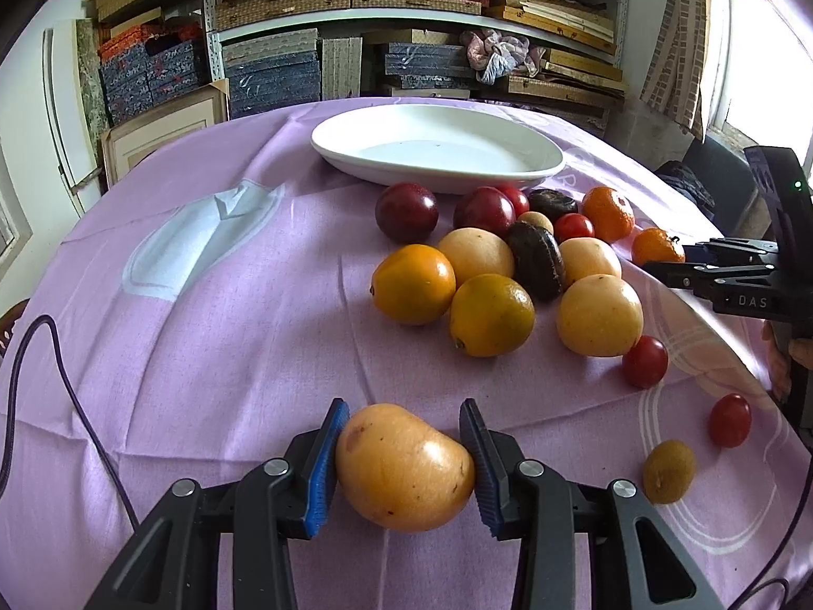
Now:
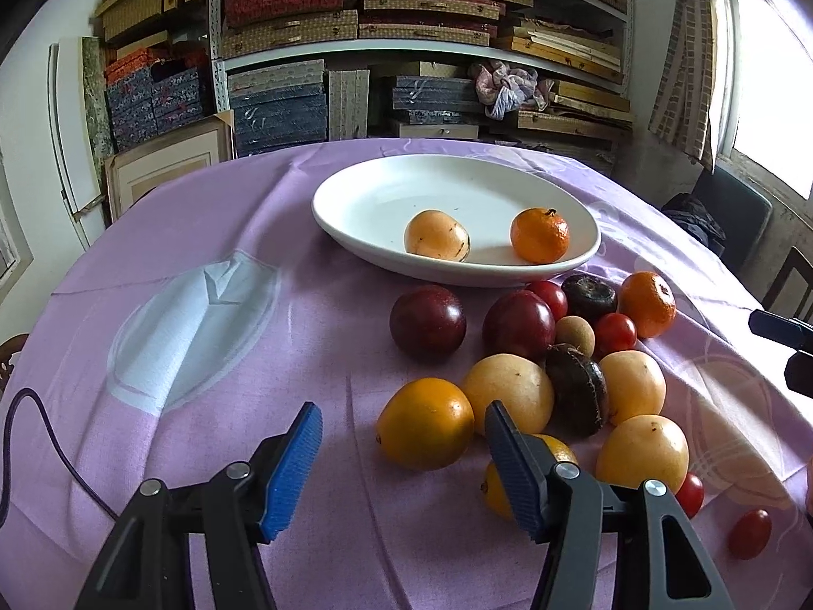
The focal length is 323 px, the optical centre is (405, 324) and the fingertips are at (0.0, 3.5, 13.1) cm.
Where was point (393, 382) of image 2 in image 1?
[377, 257]
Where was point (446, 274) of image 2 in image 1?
[425, 177]
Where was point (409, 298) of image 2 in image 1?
[390, 190]
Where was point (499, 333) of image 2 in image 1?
[466, 218]
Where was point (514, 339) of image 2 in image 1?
[479, 220]
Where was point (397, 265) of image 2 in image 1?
[384, 175]
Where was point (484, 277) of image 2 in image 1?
[456, 180]
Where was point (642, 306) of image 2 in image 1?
[600, 211]
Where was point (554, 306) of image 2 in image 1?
[516, 204]
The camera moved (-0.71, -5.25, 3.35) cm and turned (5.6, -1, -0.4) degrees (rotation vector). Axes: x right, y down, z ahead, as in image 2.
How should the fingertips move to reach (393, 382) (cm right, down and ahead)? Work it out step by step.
Same point in image 1: (377, 257)
Lens distortion: small
With the camera's turn undone = (377, 257) rotated by (-5.6, 1, 0.4) degrees = (383, 289)
Parallax in y = 289 - 382 = -93 px
Pixels from centre = 289 - 324 = -35 px
Depth = (focal length * move down - pixels from centre * move ahead) / parallax = (323 * (-5.25) - (-35) * 3.35) / (-93) = (-1695.75 - (-117.25)) / (-93) = -1578.5 / (-93) = 17.0 cm
Right of the camera = (x - centre x) * depth / focal length = (393 - 405) * 17.0 / 323 = -0.6 cm
Down from the camera = (y - centre y) * depth / focal length = (382 - 324) * 17.0 / 323 = 3.1 cm
From the fingertips = (right, down, depth) - fingertips = (-0.6, 3.1, 17.0) - (0.0, 3.5, 13.1) = (-0.6, -0.4, 3.9) cm
Between the fingers? no
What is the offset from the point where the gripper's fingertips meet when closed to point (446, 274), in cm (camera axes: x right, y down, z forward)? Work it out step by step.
Same point in image 1: (425, 177)
Lens distortion: too large to triangulate
Estimated depth ~ 18.5 cm
Right of the camera = (x - centre x) * depth / focal length = (446 - 405) * 18.5 / 323 = 2.3 cm
Down from the camera = (y - centre y) * depth / focal length = (274 - 324) * 18.5 / 323 = -2.9 cm
From the fingertips = (right, down, depth) - fingertips = (2.3, -2.9, 18.5) - (0.0, 3.5, 13.1) = (2.3, -6.4, 5.4) cm
Between the fingers? no
